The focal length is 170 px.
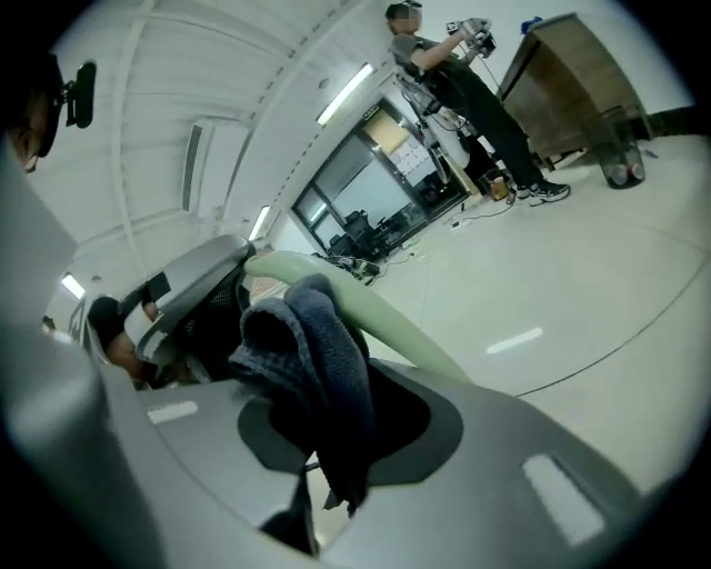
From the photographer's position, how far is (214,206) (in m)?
2.213

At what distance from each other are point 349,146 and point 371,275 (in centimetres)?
289.7

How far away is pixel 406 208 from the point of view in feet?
10.200

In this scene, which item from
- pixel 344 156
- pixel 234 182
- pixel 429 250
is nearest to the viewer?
pixel 429 250

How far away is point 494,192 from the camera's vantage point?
111.9 cm

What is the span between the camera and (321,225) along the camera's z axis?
4.159m

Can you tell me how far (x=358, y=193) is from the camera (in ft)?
11.178

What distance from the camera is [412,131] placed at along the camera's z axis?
2377mm

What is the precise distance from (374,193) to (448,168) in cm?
192.1

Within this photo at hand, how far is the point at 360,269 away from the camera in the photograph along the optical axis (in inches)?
82.32

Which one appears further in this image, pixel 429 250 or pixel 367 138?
pixel 367 138

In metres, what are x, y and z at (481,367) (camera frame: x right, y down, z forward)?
(0.264, 0.187, 0.285)

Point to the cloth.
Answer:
(317, 356)

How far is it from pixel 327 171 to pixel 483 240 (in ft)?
12.496

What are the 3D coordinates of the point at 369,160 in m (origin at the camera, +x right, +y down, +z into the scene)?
(0.252, -2.406, 2.988)

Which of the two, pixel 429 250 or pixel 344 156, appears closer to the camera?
pixel 429 250

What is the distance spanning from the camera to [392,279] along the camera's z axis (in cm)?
145.4

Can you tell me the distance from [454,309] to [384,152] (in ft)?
11.246
